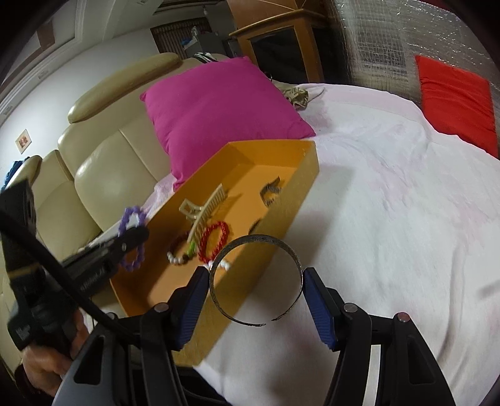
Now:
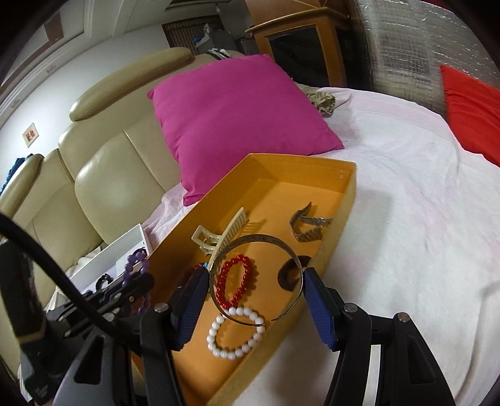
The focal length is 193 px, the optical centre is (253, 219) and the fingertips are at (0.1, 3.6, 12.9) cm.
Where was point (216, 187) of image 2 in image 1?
[199, 170]
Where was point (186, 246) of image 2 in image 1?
[174, 219]
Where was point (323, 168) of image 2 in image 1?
[289, 149]
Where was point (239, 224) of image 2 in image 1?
[218, 198]
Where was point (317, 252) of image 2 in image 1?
[280, 211]
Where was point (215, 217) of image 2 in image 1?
[199, 196]
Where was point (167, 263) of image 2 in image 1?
[159, 234]
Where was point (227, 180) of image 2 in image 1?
[208, 164]
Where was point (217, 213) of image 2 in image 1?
[200, 193]
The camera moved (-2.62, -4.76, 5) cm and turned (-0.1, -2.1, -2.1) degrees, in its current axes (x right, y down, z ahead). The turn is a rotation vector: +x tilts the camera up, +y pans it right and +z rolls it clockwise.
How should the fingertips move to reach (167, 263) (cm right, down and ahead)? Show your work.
In image 1: (159, 234)
Lens distortion: too large to triangulate
Depth by eye ≈ 26.6 cm
Right of the camera ≈ -13.1 cm
Down from the camera ≈ 6.6 cm
Offset = (right, down, depth) − fingertips = (-13.1, 6.6, 26.6) − (0.1, 3.6, 12.9) = (-13.2, 3.0, 13.7) cm
Would closing now pinch that exact spot? no
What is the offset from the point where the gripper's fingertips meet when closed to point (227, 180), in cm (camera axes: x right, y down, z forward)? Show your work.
In image 1: (208, 164)
Lens distortion: too large to triangulate
Depth by eye ≈ 32.1 cm
Right of the camera ≈ -4.5 cm
Down from the camera ≈ -6.7 cm
Offset = (right, down, depth) − fingertips = (-4.5, -6.7, 32.1) − (0.1, 3.6, 12.9) = (-4.6, -10.3, 19.2) cm
Would closing now pinch that exact spot? no
